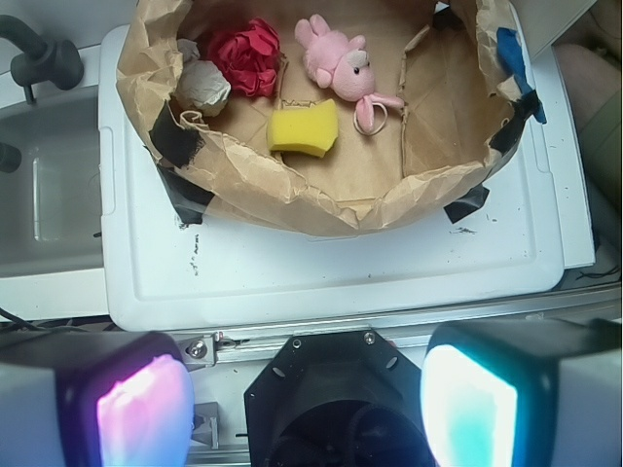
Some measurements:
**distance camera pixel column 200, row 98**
0.251 meters.

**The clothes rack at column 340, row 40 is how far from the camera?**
Clothes rack not visible.

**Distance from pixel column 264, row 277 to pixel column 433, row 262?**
0.146 meters.

